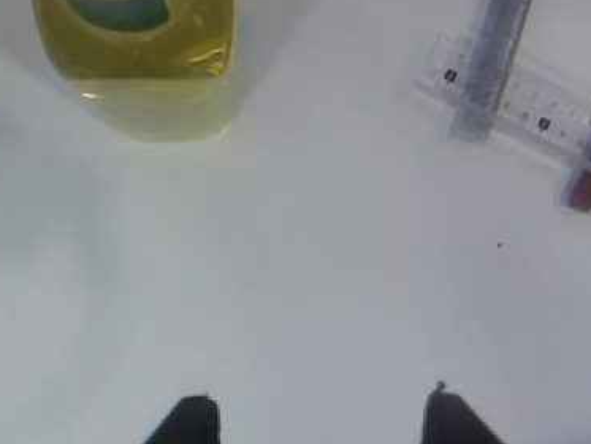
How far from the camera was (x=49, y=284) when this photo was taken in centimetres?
36.3

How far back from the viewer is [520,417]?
1.244ft

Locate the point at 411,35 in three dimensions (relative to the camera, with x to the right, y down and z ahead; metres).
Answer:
(0.056, -0.090, 0.379)

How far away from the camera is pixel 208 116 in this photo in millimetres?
326

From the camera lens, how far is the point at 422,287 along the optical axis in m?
0.377

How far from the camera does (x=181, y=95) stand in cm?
27.0

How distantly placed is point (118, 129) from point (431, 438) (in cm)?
27.5

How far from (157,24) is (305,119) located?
162 mm

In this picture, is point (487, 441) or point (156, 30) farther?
point (156, 30)

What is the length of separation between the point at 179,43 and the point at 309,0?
15.8 cm

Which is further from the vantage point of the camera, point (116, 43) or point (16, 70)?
point (16, 70)

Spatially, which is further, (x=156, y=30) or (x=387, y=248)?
(x=387, y=248)

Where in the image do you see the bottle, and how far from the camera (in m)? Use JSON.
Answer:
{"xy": [130, 18], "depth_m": 0.209}

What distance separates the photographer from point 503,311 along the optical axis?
0.380 metres

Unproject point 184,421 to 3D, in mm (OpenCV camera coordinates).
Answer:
(-15, 27, 107)

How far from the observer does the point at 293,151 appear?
373 millimetres

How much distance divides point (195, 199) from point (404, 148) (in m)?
0.104

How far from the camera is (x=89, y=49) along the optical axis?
232 millimetres
